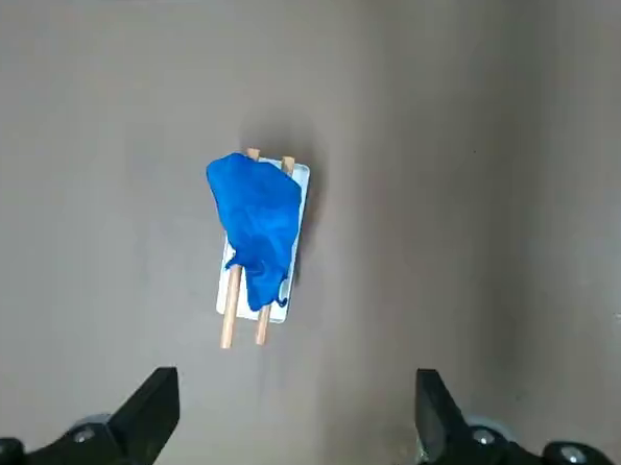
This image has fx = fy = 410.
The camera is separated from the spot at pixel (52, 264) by 615mm.
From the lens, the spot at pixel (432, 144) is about 602mm away.
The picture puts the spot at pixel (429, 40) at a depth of 589mm.
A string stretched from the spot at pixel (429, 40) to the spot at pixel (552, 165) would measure 264mm.
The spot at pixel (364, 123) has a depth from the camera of 600mm.
